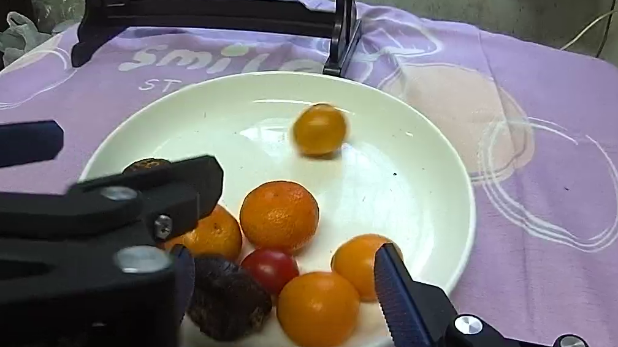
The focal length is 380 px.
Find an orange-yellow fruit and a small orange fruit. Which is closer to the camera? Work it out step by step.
Orange-yellow fruit: at (352, 259), depth ≈ 17.8 cm
Small orange fruit: at (322, 126), depth ≈ 26.7 cm
Depths: 17.8 < 26.7
Closer: orange-yellow fruit
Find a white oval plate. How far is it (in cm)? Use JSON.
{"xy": [397, 182], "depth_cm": 26.1}
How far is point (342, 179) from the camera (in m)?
0.266
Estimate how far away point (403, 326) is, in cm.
8.9
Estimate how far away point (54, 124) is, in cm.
15.1
